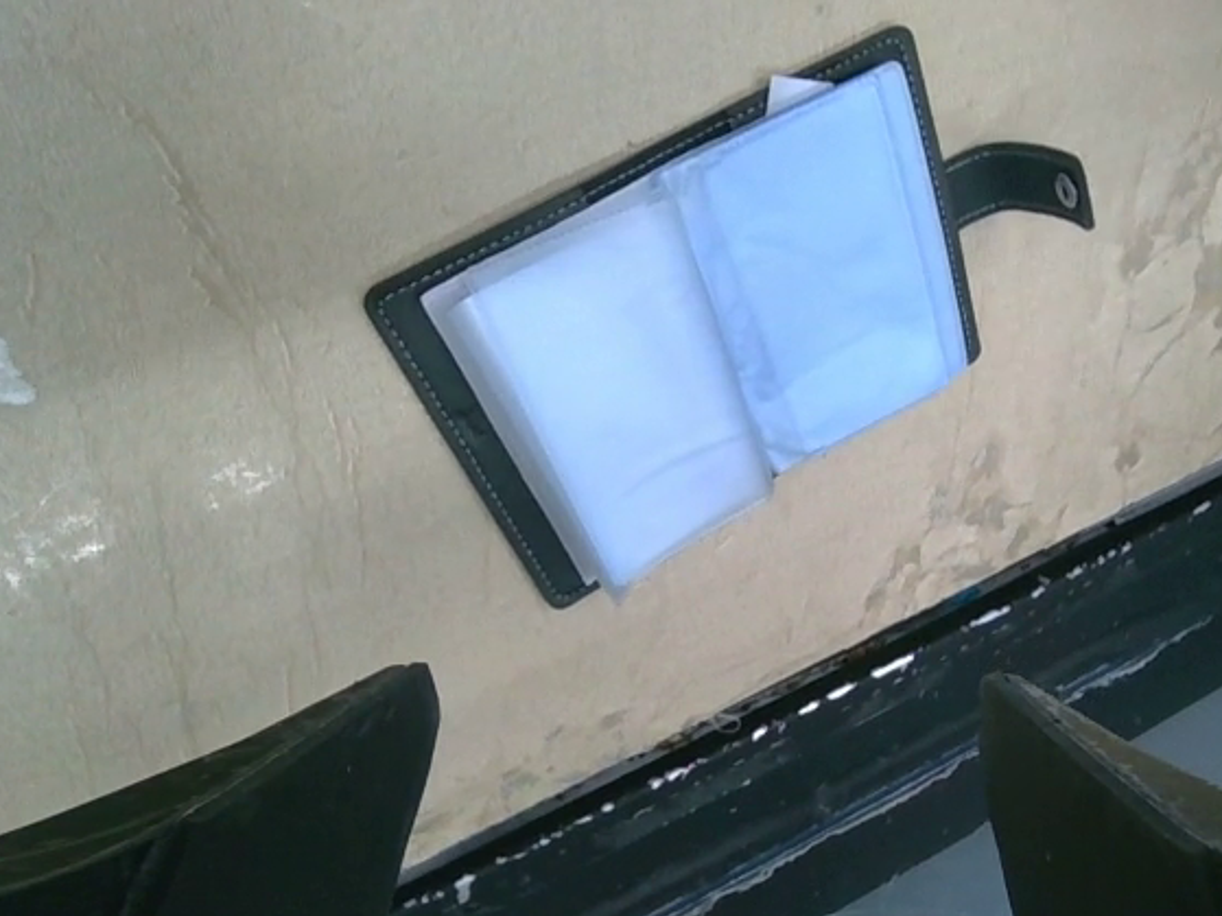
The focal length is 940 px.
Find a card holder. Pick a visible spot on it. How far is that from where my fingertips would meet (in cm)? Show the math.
Where the fingertips would meet: pixel (702, 687), depth ≈ 14.8 cm
Card holder: pixel (523, 289), depth ≈ 22.4 cm
Forward = object depth - fingertip depth = 22.4 - 14.8 = 7.6 cm
Right of the fingertips ≈ -4.7 cm
Down from the fingertips ≈ -8.2 cm
Total distance = √(forward² + right² + down²) = √(7.6² + (-4.7)² + (-8.2)²) = 12.1 cm
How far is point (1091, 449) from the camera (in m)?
0.358
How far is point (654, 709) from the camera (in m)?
0.313
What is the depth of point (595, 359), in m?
0.238
